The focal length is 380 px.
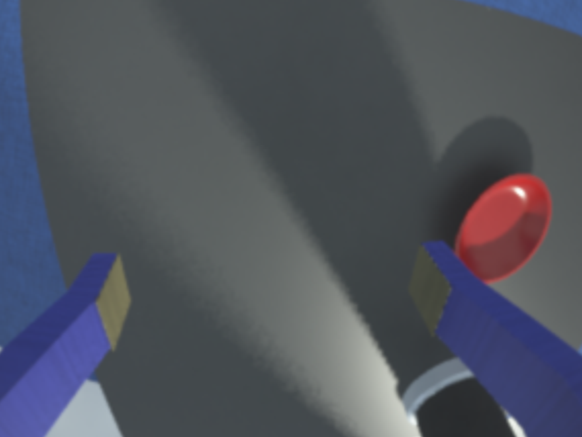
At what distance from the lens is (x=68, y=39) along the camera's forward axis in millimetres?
150

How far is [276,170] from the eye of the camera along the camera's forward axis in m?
0.199

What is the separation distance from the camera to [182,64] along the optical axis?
0.166 m

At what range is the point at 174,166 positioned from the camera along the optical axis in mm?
191

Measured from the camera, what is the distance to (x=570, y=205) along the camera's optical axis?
242 mm

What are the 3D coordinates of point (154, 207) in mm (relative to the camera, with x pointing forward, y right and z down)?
(201, -76, -6)

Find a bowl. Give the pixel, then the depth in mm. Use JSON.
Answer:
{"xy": [503, 227], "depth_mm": 235}

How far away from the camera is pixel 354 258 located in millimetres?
234

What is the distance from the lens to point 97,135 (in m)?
0.177

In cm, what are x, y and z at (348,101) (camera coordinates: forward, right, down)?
(18.5, 3.0, -5.9)

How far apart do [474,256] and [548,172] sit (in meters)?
0.080

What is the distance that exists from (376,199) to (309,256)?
0.053 m

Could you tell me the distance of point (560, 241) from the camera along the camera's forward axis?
0.846ft
